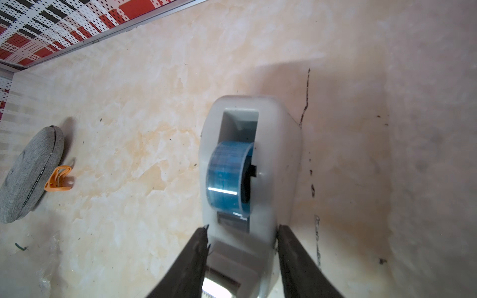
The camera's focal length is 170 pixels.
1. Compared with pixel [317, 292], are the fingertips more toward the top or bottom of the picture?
top
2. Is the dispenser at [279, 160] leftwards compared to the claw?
no
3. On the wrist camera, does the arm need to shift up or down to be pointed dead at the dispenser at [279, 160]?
up
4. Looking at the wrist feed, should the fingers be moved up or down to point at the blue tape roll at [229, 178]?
up
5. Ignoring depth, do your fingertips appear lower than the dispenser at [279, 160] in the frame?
yes
